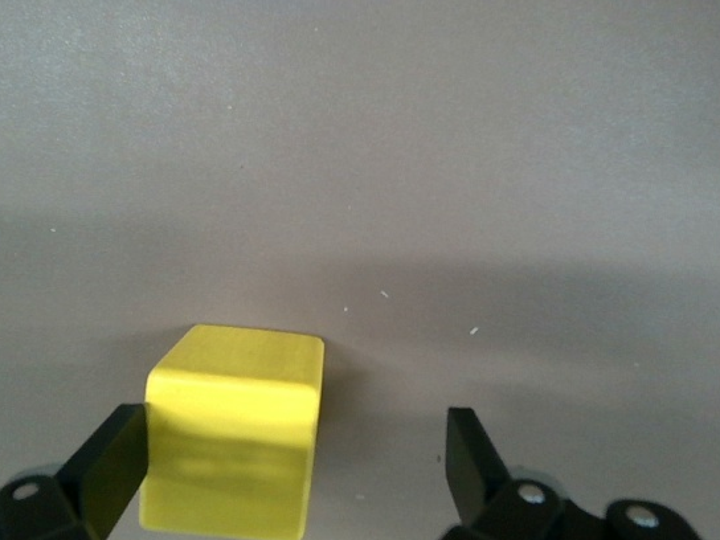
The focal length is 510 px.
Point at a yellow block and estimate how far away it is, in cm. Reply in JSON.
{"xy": [233, 393], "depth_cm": 14.6}
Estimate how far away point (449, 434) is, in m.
0.143
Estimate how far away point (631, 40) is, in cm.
18.0
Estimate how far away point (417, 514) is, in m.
0.202
